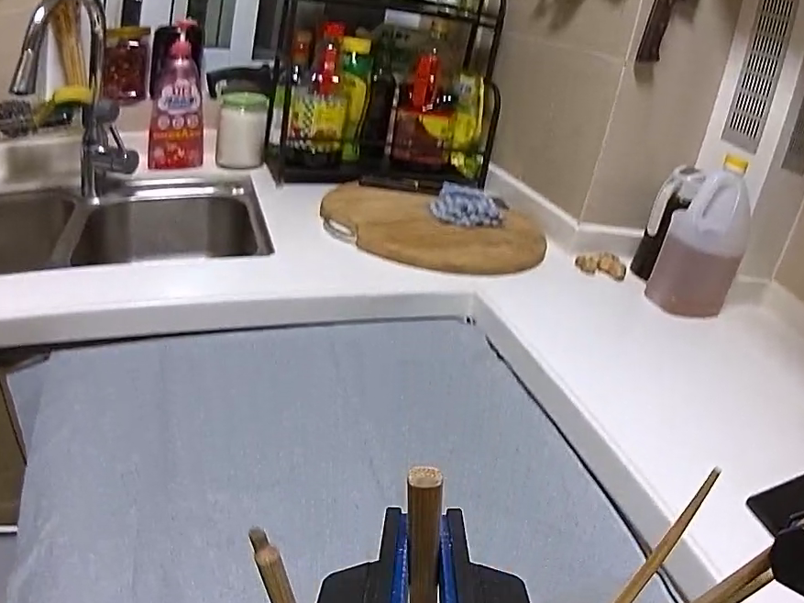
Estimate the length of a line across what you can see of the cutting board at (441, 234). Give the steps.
True span ≈ 33.6 cm
Opposite edges: (320, 211), (545, 254)
Span in pixels = √((545 − 320)² + (254 − 211)²) = 229 px
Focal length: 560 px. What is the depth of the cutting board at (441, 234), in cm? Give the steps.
Depth = focal length × true span ÷ span in pixels = 560 × 33.6 ÷ 229 = 82.2 cm
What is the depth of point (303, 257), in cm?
69.1
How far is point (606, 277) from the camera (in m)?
0.827
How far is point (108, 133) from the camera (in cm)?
76.7
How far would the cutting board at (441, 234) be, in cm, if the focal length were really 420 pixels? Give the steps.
Depth = focal length × true span ÷ span in pixels = 420 × 33.6 ÷ 229 = 61.6 cm
